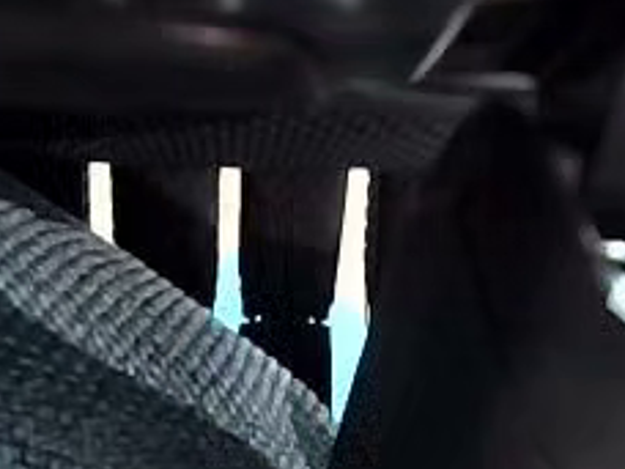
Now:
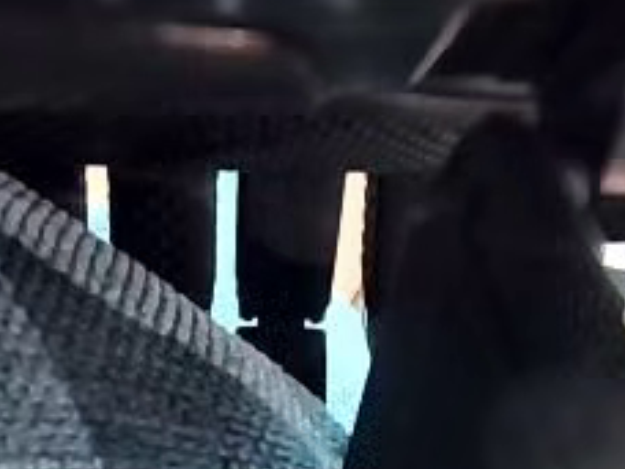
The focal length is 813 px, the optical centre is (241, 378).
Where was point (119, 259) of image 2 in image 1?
moved
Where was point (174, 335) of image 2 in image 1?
moved
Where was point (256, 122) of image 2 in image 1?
on the gripper
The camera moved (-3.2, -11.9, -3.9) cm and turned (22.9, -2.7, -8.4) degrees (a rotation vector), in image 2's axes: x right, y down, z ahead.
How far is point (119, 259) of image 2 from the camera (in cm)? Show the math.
Same point in image 1: it moved, so can't triangulate
Depth ≈ 7.1 cm
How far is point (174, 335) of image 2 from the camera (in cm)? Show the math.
Same point in image 1: it moved, so can't triangulate
Depth ≈ 7.3 cm
